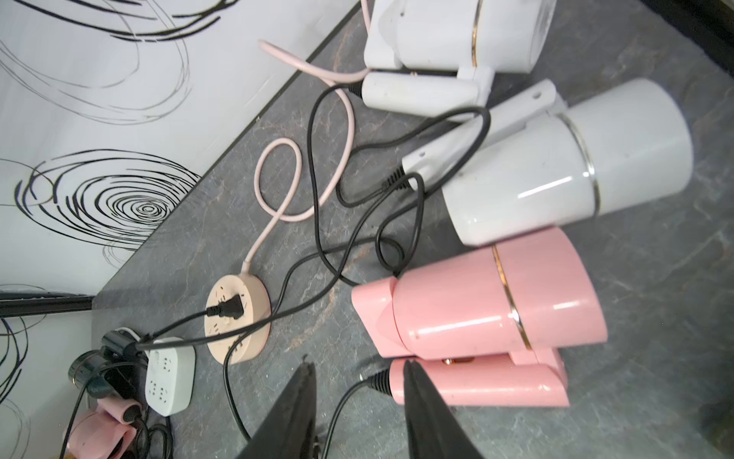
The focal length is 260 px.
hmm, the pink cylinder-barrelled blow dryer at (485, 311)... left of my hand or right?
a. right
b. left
a
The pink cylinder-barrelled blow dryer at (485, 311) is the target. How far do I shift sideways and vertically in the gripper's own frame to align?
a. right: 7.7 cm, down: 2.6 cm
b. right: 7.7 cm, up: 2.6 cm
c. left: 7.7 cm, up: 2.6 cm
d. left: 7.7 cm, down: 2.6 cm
a
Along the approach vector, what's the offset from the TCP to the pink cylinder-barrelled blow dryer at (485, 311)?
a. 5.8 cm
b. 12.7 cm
a
